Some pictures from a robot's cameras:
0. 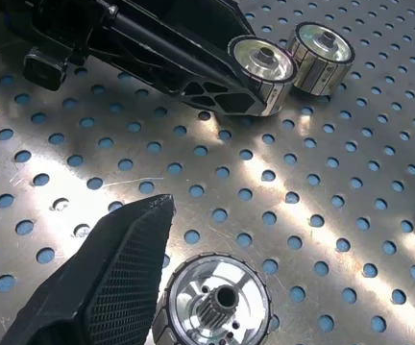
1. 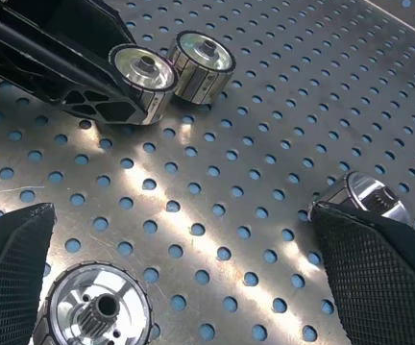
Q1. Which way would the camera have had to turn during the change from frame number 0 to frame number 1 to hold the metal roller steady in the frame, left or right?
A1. left

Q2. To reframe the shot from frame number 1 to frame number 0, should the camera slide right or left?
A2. left

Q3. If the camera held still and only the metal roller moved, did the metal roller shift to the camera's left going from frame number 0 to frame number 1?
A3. yes

